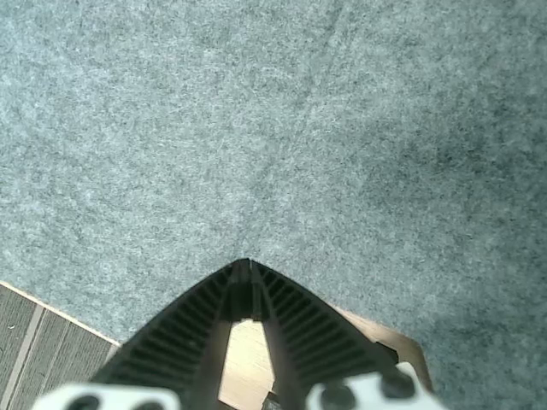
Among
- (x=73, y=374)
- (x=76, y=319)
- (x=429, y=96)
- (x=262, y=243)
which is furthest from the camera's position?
(x=73, y=374)

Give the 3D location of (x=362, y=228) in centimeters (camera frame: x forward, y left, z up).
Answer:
(22.7, -5.4, -1.3)

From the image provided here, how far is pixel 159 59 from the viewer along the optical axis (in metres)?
0.230

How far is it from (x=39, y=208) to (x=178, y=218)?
9.6 centimetres

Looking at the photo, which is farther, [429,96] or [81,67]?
[81,67]

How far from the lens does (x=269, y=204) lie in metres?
0.234

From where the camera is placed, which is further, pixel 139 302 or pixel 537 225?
pixel 139 302

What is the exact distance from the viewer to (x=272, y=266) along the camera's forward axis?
238 millimetres

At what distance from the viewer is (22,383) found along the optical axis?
3.525 feet

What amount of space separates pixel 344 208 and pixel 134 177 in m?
0.132

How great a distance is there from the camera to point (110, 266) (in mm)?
255

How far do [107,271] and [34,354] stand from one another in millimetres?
1058

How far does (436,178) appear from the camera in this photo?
219mm

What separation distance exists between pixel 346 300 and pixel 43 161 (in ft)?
0.695

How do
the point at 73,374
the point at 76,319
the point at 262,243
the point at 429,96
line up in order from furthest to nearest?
1. the point at 73,374
2. the point at 76,319
3. the point at 262,243
4. the point at 429,96

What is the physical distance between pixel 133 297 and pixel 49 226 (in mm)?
73

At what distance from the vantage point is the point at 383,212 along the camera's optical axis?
0.225 meters

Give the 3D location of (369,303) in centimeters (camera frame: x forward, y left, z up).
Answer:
(23.1, -5.9, -5.9)

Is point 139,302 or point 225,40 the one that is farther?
point 139,302

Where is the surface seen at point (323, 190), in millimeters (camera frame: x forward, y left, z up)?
(228, -31, 9)

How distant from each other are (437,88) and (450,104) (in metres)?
0.012

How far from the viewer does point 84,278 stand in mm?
260

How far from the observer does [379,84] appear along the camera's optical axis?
0.216 m
